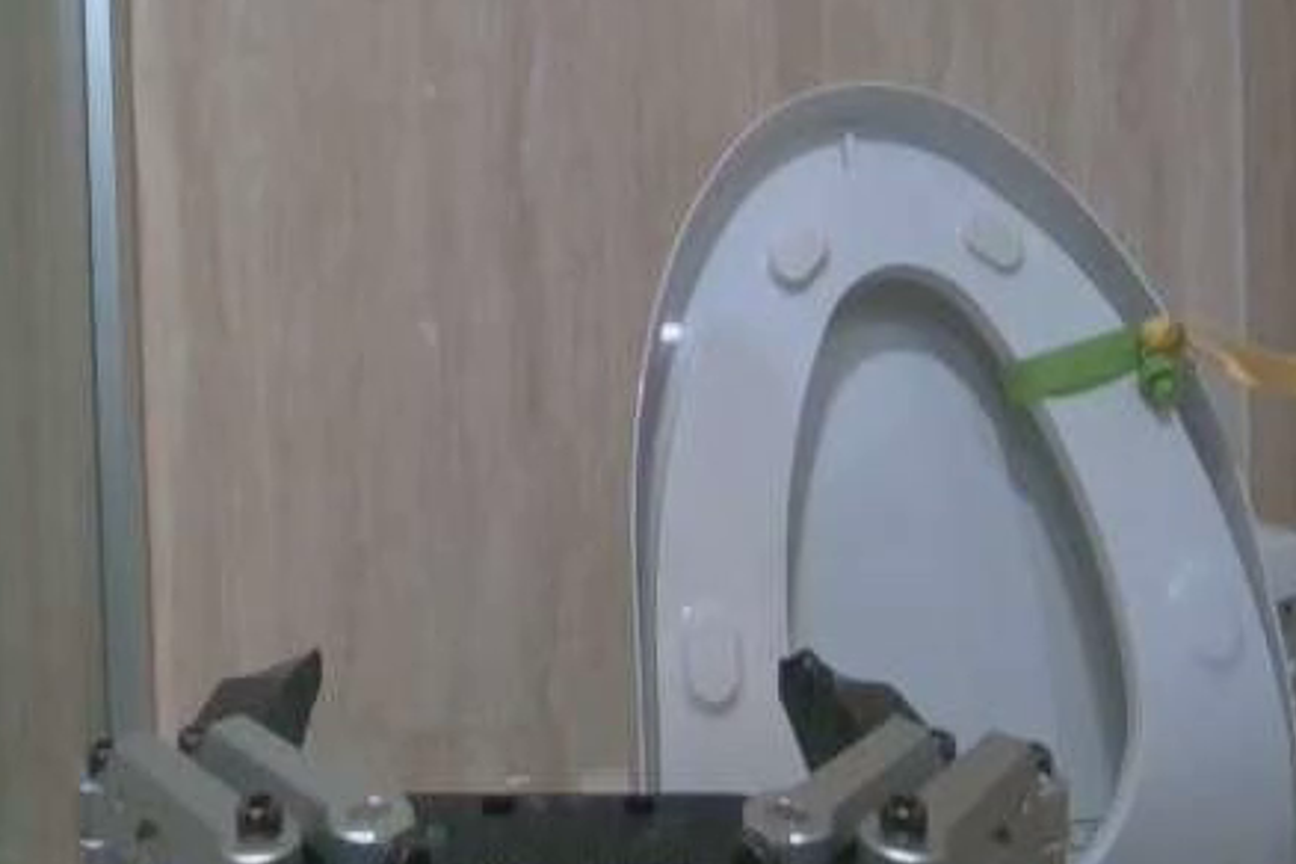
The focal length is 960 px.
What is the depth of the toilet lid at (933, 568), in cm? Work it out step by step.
Physical size ~ 36.8 cm
Edges: (638, 577), (1256, 559)
Size in pixels = sqrt((1256 - 638)**2 + (577 - 559)**2) = 618 px
Depth = focal length * physical size / size in pixels = 960 * 36.8 / 618 = 57.2 cm
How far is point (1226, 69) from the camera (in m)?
0.942
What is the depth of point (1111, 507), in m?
0.580
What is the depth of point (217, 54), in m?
0.938
